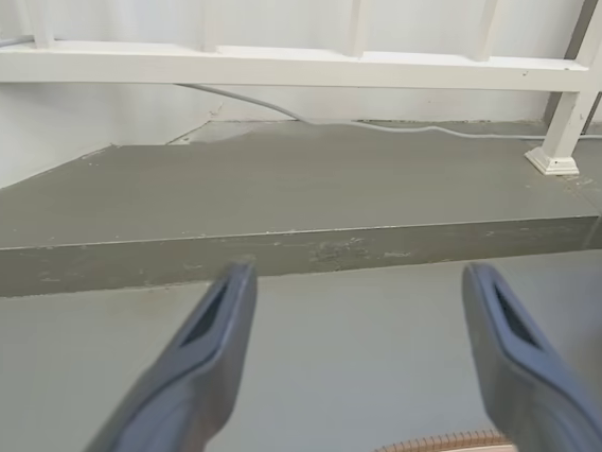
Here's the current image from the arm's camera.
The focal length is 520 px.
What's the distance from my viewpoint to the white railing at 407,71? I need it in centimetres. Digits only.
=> 72.0
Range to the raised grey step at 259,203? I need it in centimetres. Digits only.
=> 73.7
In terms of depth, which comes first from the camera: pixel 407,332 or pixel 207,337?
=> pixel 207,337
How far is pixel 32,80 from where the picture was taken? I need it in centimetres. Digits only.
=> 64.2
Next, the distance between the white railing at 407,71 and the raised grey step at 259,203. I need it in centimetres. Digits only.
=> 27.6
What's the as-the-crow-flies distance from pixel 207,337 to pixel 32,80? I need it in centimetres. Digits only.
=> 66.2
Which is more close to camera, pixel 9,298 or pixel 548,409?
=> pixel 548,409
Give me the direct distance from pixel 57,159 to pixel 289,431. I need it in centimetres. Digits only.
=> 51.7
